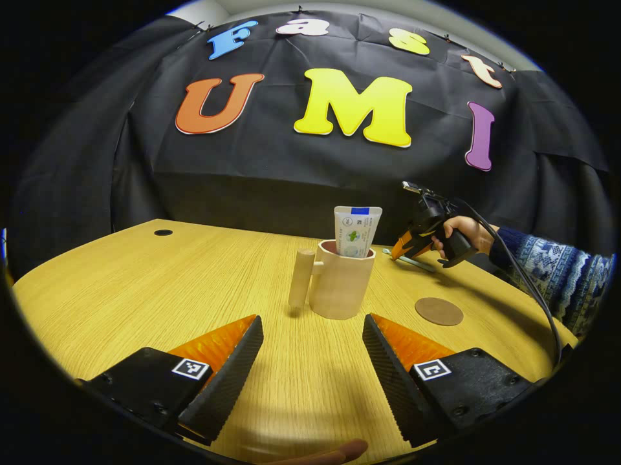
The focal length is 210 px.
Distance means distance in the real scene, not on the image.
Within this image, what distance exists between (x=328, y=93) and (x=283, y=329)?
617mm

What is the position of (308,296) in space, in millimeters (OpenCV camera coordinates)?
(-3, 96, 261)

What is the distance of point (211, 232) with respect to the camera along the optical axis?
1.591 feet

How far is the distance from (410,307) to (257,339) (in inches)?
9.64

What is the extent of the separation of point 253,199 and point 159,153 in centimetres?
38.4

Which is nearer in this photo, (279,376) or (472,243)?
(279,376)

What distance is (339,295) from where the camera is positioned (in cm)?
22.2

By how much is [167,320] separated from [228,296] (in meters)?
0.094

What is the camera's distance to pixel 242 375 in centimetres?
8.4

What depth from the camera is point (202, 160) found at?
48.5 cm

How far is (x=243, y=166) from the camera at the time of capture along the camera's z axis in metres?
0.492

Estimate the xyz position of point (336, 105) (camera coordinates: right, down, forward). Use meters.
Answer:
(0.065, -0.393, 0.452)

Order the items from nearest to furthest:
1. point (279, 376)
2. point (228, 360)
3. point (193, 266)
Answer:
point (228, 360) → point (279, 376) → point (193, 266)

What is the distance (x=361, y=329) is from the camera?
0.697 feet

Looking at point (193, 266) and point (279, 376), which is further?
point (193, 266)

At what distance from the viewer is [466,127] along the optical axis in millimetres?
428

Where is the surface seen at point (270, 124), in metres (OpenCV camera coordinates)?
(-0.110, -0.332, 0.474)

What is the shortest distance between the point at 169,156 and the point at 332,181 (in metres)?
0.504

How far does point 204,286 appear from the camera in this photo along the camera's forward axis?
0.810 feet

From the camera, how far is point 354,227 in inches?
7.77

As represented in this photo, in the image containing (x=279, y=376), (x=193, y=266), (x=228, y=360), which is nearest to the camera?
(x=228, y=360)

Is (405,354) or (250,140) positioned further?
(250,140)

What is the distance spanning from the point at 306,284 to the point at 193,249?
27.3 centimetres
